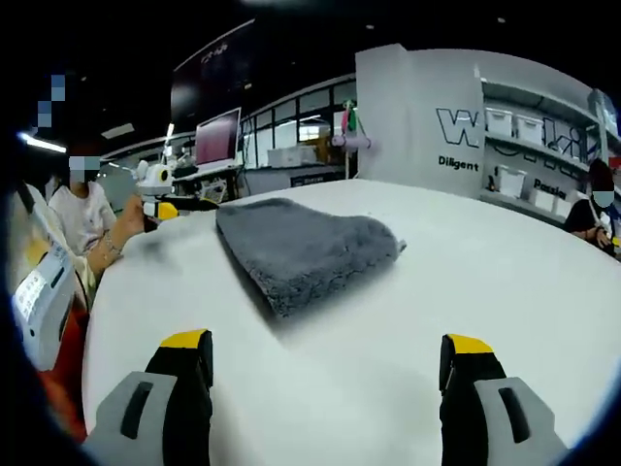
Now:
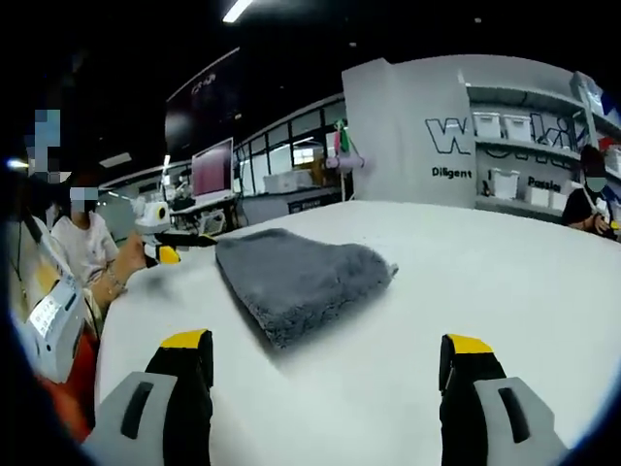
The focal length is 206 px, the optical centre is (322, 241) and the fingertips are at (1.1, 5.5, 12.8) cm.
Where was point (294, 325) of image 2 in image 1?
[300, 293]
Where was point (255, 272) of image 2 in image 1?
[258, 239]
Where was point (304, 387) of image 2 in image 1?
[306, 361]
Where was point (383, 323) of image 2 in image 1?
[390, 299]
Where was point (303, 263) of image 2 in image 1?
[308, 233]
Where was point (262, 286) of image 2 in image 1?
[265, 253]
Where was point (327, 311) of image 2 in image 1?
[335, 280]
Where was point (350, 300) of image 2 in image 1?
[358, 271]
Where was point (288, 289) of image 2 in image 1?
[293, 257]
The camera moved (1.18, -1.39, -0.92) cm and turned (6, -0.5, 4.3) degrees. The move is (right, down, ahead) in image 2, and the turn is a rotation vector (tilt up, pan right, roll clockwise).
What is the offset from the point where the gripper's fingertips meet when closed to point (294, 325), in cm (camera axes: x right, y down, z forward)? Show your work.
Match in image 1: (300, 293)
Lens distortion: too large to triangulate
Depth ≈ 17.1 cm
Right of the camera ≈ -2.4 cm
Down from the camera ≈ 7.5 cm
From the fingertips = (right, down, depth) − fingertips = (-2.4, 7.5, 17.1) − (1.1, 5.5, 12.8) = (-3.5, 2.0, 4.3) cm
Would the fingertips close on that exact spot? no
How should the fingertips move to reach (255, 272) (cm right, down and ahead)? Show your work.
Match in image 1: (258, 239)
Lens distortion: small
With the camera's turn undone = (258, 239) rotated by (-6, 0.5, -4.3) degrees = (260, 265)
Parallax in y = 265 − 272 = -7 px, too small to triangulate
Depth ≈ 28.7 cm
Right of the camera ≈ -9.7 cm
Down from the camera ≈ 4.4 cm
From the fingertips = (right, down, depth) − fingertips = (-9.7, 4.4, 28.7) − (1.1, 5.5, 12.8) = (-10.8, -1.1, 15.9) cm
Would the fingertips close on that exact spot? no
